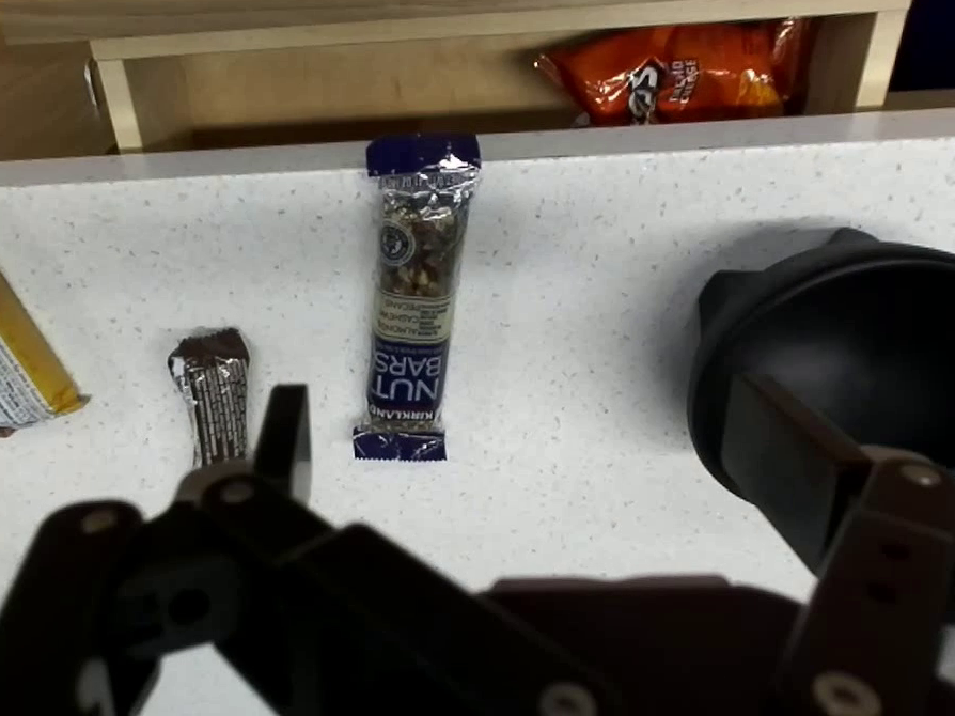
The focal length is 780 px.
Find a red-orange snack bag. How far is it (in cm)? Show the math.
Location: (685, 74)
Edge pixels: (552, 80), (803, 67)
Size in pixels = sqrt((803 - 552)^2 + (80 - 67)^2) = 251 px
Physical size ≈ 12.7 cm
Depth = focal length * physical size / size in pixels = 780 * 12.7 / 251 = 39.5 cm
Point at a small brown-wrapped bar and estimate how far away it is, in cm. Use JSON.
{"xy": [215, 395], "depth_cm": 35.8}
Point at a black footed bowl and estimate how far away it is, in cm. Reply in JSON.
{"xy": [910, 332], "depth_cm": 30.8}
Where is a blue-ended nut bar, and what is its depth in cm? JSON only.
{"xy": [415, 299], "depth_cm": 33.4}
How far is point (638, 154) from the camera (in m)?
0.315
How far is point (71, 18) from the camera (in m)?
0.346
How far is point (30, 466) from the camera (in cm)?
42.4
